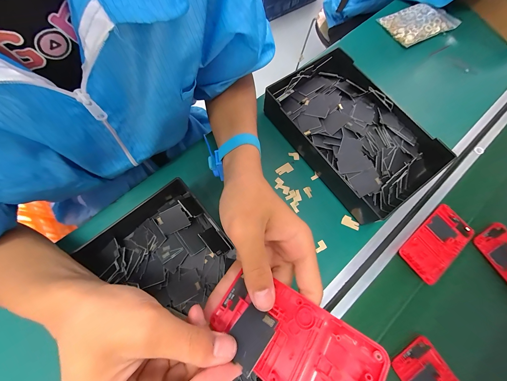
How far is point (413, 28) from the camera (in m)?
0.454
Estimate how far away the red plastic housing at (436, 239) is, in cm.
32.5
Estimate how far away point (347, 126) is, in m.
0.320
